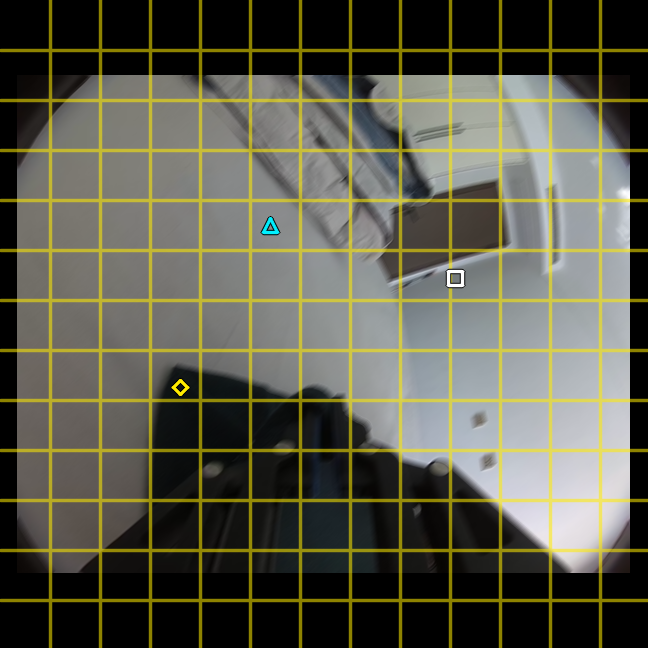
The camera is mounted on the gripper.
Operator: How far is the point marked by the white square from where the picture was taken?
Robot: Estimated at 2359 mm.
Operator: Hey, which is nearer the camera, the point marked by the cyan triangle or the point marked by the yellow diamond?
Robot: Pretty sure it's the point marked by the yellow diamond.
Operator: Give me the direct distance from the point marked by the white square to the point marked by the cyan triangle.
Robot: It comes to 2664 mm.
